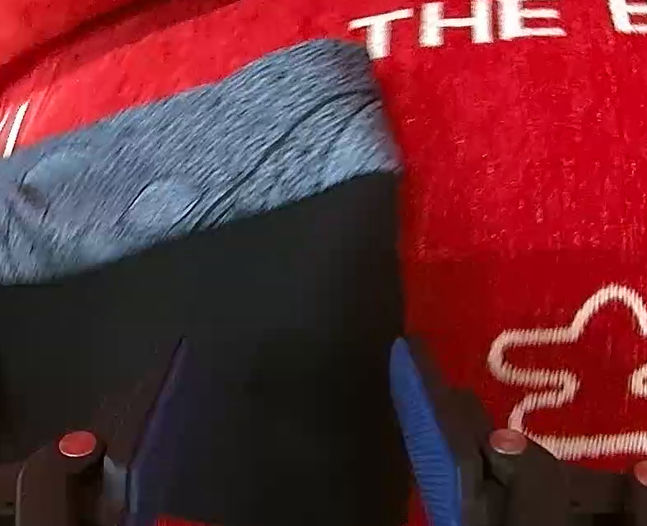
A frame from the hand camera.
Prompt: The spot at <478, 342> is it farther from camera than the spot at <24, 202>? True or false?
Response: False

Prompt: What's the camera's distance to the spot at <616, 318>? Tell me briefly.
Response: Somewhere near 15.6 centimetres.

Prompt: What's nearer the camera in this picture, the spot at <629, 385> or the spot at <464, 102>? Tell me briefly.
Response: That's the spot at <629, 385>.

